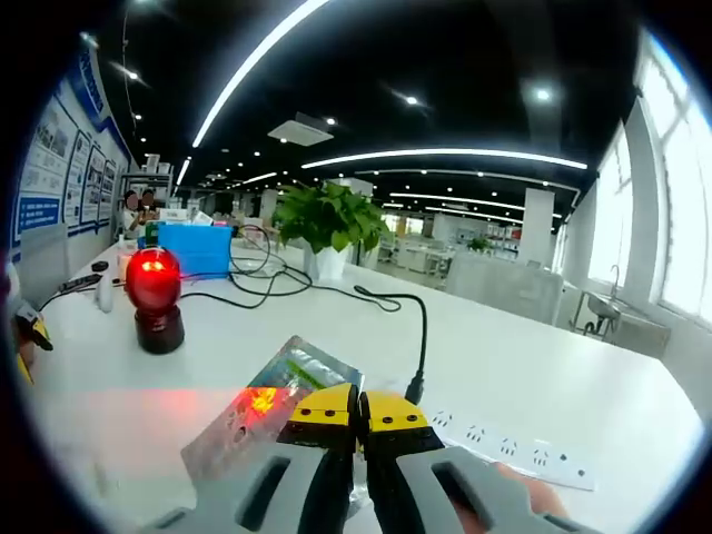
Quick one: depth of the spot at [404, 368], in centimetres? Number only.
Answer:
31.3
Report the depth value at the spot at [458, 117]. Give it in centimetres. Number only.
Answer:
256.9
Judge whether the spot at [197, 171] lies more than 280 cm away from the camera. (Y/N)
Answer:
Y.
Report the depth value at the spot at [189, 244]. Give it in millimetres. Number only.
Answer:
476
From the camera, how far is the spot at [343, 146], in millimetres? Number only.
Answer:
4242
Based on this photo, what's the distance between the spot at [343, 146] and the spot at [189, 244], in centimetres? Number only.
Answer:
453.2
